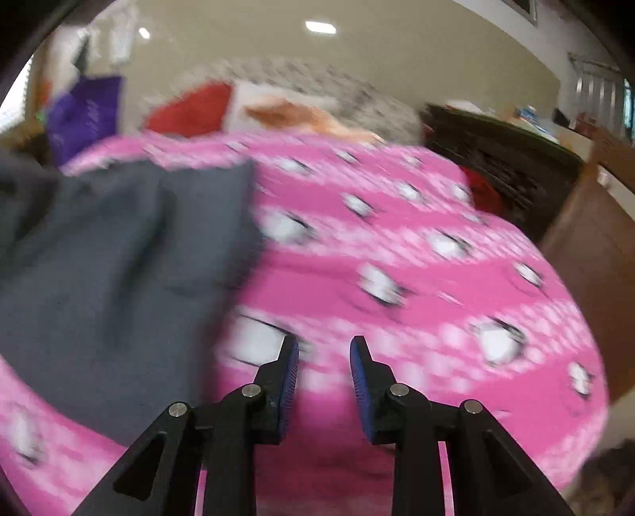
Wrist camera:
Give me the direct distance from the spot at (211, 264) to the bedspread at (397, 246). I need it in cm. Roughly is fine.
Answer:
19cm
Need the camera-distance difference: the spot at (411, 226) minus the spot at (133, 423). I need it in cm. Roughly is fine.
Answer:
20cm
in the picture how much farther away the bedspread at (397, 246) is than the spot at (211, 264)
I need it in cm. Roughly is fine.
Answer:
8cm
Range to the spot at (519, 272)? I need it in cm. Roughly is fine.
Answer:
22cm
